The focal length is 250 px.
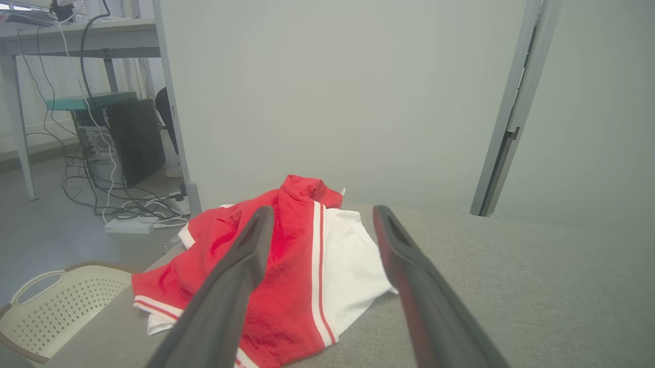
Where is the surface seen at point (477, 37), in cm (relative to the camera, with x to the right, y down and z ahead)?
(35.7, -33.1, 57.9)

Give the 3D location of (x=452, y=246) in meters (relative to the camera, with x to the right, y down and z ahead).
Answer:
(0.181, 0.099, 0.359)

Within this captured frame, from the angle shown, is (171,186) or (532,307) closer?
(532,307)

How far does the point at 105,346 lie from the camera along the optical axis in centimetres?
22.3

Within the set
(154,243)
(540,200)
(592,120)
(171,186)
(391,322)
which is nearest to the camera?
(391,322)

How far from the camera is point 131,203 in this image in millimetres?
1420

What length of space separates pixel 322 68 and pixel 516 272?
60.2 centimetres

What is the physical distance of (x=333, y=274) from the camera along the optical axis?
267 millimetres

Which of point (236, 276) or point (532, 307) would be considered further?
point (532, 307)

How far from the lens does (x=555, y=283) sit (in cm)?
28.8

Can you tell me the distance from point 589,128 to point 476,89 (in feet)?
0.988

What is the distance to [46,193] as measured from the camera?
145.8 cm

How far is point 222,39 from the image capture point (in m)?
0.691

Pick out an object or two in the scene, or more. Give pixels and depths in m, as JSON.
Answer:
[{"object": "garment", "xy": [287, 275], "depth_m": 0.240}]

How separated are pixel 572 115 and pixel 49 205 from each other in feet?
7.688

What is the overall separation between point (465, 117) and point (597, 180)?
1.306ft

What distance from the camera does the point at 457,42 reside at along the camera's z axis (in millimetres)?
590

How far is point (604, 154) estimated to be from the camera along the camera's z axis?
612mm
